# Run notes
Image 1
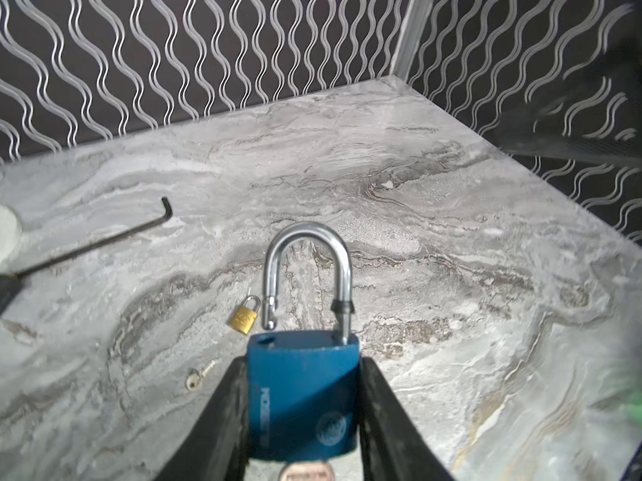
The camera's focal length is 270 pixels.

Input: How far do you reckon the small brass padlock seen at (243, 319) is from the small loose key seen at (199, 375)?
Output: 66 millimetres.
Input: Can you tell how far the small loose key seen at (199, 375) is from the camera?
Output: 280 millimetres.
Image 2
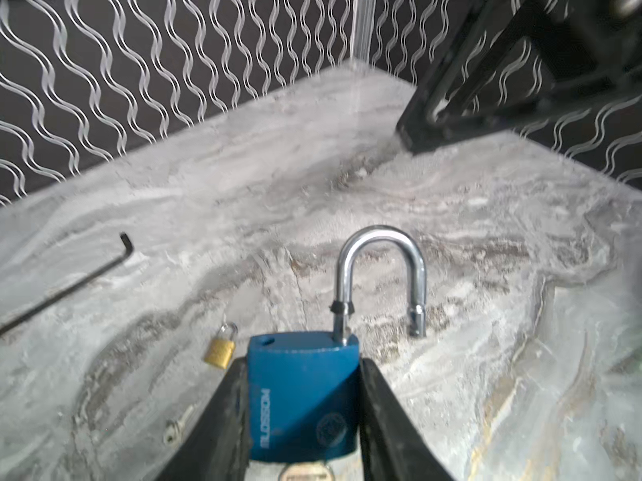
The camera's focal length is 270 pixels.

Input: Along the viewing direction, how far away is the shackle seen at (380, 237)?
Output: 96 millimetres.
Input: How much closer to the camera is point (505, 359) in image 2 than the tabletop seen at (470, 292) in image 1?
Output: 85 millimetres.
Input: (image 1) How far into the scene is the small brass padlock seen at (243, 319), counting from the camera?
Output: 307 millimetres.
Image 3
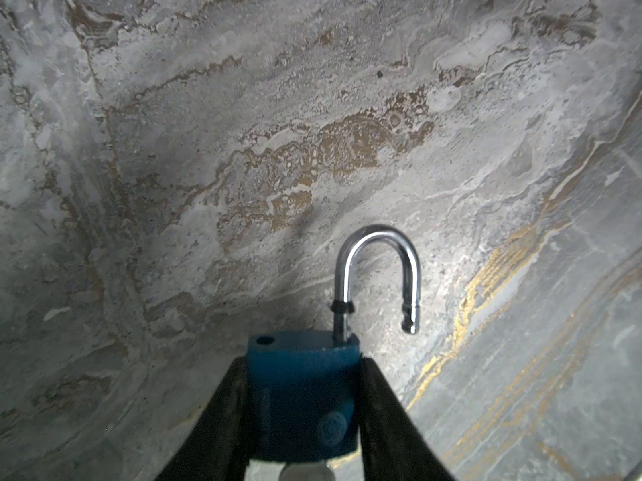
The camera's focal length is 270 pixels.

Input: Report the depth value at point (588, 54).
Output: 135 millimetres.
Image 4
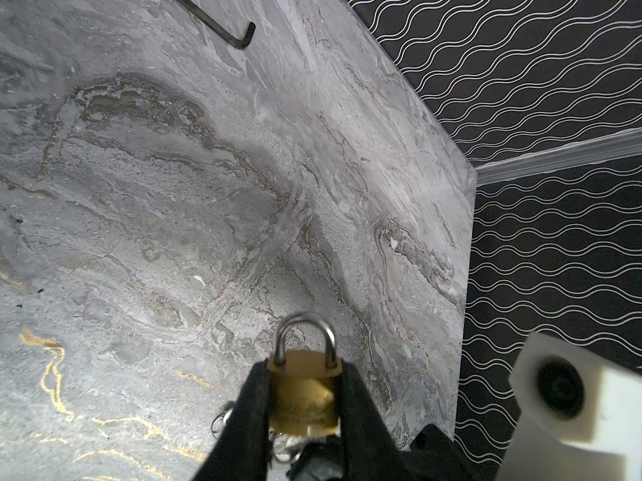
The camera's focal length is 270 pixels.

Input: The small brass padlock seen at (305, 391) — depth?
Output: 82 millimetres.
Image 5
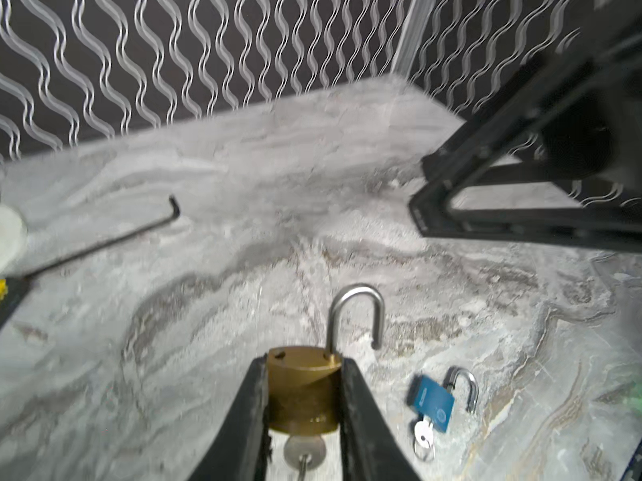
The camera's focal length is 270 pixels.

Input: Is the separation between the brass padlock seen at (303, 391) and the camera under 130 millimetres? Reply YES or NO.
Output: YES.
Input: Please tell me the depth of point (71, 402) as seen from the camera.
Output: 251 millimetres.
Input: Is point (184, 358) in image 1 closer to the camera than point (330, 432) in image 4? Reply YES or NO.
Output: NO.
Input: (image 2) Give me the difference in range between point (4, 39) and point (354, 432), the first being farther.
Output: 235 millimetres.
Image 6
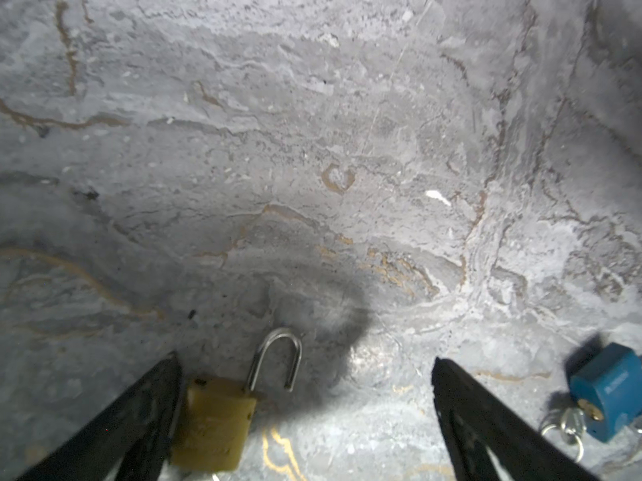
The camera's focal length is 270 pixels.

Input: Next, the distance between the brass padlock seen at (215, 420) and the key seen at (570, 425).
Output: 182 millimetres.
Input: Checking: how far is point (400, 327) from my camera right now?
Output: 127 millimetres.
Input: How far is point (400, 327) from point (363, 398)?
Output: 33 millimetres.
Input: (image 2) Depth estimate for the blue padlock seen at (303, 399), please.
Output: 85 millimetres.
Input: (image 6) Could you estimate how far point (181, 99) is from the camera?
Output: 93 millimetres.
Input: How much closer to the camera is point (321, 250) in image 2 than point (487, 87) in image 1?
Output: 244 millimetres.
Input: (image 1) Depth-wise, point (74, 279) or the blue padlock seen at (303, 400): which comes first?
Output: The blue padlock seen at (303, 400).
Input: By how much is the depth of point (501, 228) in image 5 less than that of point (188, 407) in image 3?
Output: 36 millimetres.
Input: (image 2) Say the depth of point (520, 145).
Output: 494 millimetres.
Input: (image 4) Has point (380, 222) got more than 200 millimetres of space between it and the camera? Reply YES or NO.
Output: YES.
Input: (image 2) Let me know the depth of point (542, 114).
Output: 88 millimetres.
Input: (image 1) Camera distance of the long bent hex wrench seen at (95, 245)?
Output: 339 millimetres.
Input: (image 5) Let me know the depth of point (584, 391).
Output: 333 millimetres.
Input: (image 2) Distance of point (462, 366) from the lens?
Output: 290 millimetres.
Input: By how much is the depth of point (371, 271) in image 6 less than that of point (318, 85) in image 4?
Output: 264 millimetres.
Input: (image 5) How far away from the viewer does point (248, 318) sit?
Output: 319 millimetres.
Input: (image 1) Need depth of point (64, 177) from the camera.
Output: 395 millimetres.
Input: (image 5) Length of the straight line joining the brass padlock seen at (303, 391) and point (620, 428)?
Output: 428 millimetres.
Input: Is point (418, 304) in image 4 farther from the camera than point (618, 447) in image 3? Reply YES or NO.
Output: YES.
